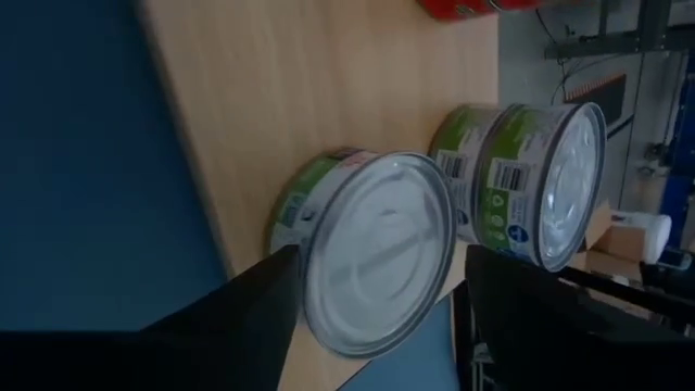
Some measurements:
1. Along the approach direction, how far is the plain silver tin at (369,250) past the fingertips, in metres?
Roughly 0.017 m ahead of the tips.
